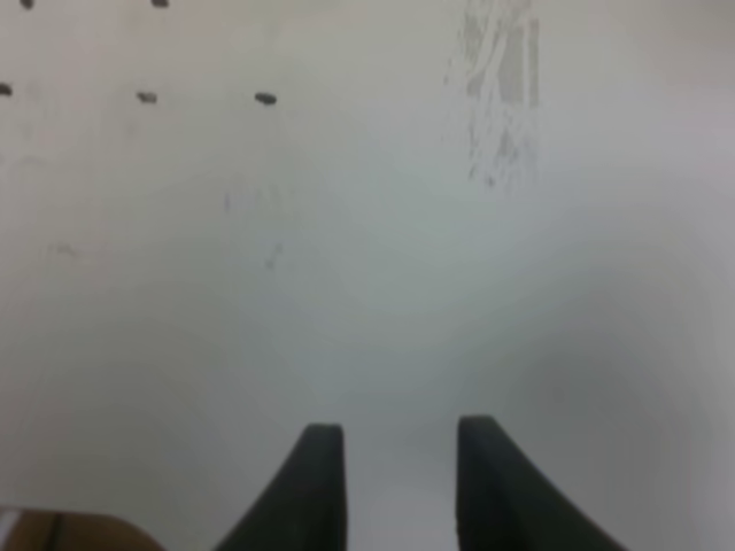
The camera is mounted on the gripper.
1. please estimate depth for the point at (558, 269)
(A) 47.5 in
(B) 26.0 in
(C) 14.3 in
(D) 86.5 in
C
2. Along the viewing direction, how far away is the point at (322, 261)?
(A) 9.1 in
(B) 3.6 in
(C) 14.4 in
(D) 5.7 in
C
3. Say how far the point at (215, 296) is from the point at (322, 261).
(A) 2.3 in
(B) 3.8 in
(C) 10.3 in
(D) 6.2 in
A
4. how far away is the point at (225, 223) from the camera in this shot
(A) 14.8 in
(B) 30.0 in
A
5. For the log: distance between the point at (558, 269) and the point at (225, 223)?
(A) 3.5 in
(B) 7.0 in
B
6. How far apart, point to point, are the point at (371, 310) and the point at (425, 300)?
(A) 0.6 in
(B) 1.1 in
B
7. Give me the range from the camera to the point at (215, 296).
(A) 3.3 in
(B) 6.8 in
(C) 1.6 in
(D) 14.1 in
D
